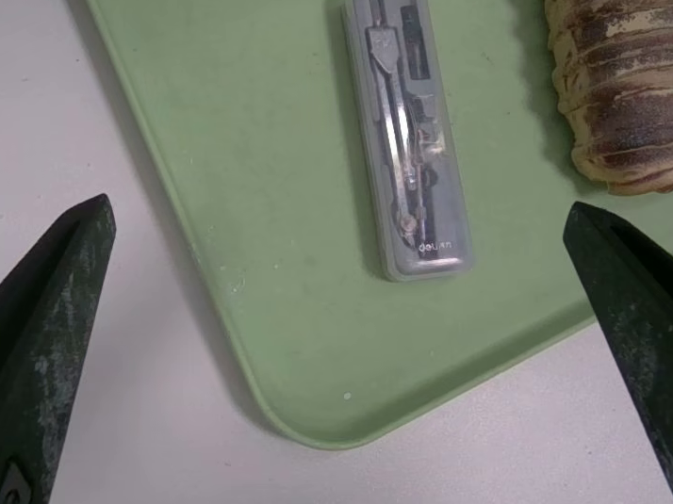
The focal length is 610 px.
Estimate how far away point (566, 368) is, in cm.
25.8
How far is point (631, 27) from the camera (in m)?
0.247
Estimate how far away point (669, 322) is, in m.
0.087
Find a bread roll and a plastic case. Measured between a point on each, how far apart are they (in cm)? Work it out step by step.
Bread roll: at (636, 78), depth ≈ 24.3 cm
Plastic case: at (389, 31), depth ≈ 25.1 cm
Offset across the image ≈ 10.1 cm
Depth offset = 25.1 - 24.3 = 0.8 cm
Distance = √(offset across the image² + depth offset²) = √(10.1² + 0.8²) = 10.1 cm
